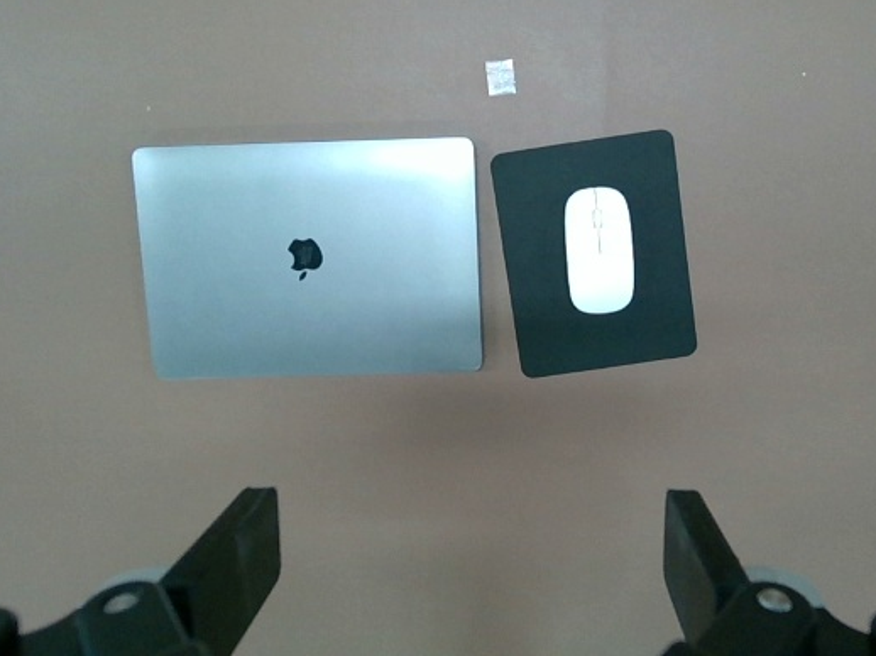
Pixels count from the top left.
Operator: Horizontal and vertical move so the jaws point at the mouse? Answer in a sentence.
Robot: The end effector points straight at the mouse after shifting 84 millimeters right and 65 millimeters up.
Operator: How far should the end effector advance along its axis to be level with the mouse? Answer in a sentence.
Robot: Depth-wise, along the approach, the mouse lies in front of the fingers by 432 millimeters.
